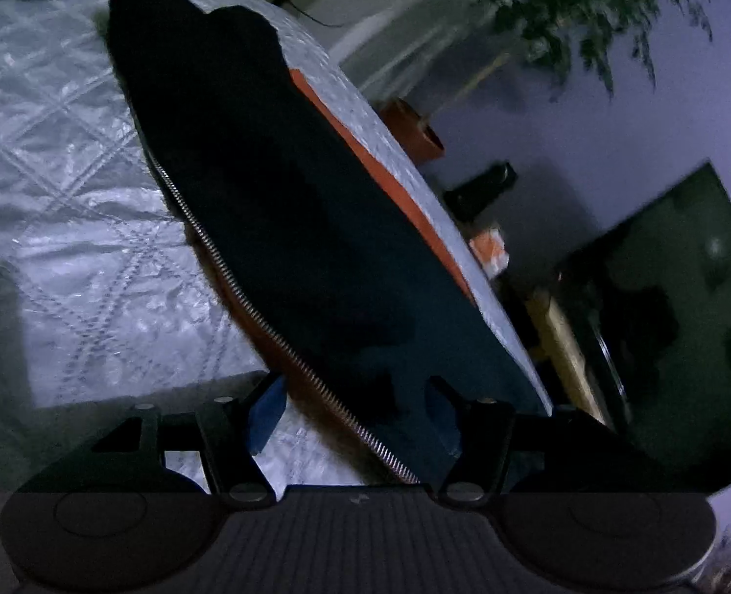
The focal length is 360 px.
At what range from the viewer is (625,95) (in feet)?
3.019

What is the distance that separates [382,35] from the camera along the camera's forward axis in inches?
39.56

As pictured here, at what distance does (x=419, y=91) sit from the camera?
1250 millimetres

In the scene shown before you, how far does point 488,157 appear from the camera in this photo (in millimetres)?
1229

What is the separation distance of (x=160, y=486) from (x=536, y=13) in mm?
1194

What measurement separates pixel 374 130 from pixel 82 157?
0.441m

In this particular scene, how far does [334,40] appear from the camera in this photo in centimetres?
100.8

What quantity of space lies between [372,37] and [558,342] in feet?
3.629

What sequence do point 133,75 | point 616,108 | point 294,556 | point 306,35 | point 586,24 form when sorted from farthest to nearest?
1. point 616,108
2. point 586,24
3. point 306,35
4. point 133,75
5. point 294,556

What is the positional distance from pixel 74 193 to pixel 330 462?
0.606 feet

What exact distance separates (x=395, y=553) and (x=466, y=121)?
1435mm

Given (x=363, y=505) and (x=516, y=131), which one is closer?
(x=363, y=505)

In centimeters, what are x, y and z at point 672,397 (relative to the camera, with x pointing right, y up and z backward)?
(89.8, -28.7, -76.6)

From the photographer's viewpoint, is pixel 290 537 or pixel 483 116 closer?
pixel 290 537

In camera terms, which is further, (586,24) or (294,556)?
(586,24)

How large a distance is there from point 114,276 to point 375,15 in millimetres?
1217

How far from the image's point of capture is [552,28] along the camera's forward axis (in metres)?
0.712

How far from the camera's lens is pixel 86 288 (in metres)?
0.121

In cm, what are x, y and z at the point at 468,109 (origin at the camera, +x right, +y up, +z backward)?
(39.1, 70.9, -123.0)

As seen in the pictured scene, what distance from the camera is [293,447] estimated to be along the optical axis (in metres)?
0.158

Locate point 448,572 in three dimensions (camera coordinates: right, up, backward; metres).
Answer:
(0.012, -0.039, -0.041)

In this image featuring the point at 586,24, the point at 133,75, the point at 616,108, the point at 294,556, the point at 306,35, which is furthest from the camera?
the point at 616,108

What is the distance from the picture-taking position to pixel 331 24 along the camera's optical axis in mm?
1001
